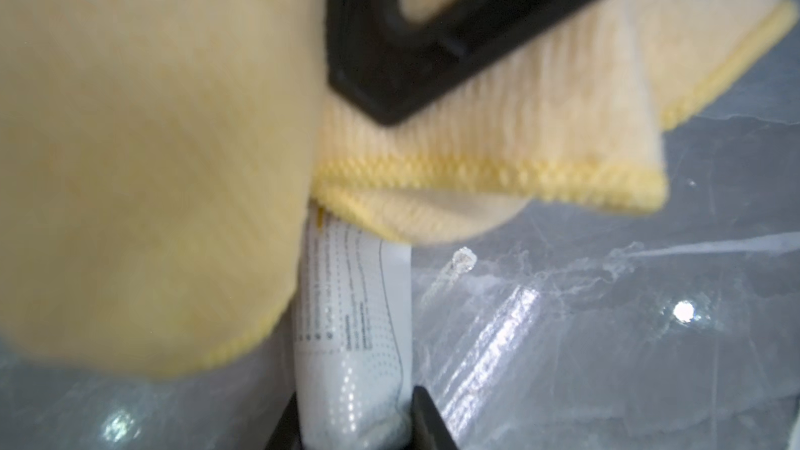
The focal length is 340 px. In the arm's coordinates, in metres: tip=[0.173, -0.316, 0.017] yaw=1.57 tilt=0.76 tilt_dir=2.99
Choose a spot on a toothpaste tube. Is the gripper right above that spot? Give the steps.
Toothpaste tube: pixel (353, 336)
Where the gripper would land: (361, 405)
Offset right in the picture ≈ -0.004 m
Offset up in the picture ≈ 0.018 m
Picture right, in the arm's axes = (cos(yaw), sin(yaw)) = (cos(1.57), sin(1.57)) = (0.001, 1.000)
Picture up, in the arm's axes = (-sin(yaw), cos(yaw)) = (-1.000, 0.001)
Move = offset right · picture right + offset up · picture up = -0.004 · (0.001, 1.000) + 0.018 · (-1.000, 0.001) = (-0.018, -0.004) m
Target = tip + move = (0.173, -0.316) + (-0.018, -0.004) = (0.155, -0.320) m
Length of the move = √((-0.018)² + (-0.004)²) = 0.018 m
Lined up (within 0.02 m)? 0.018 < 0.02, so yes
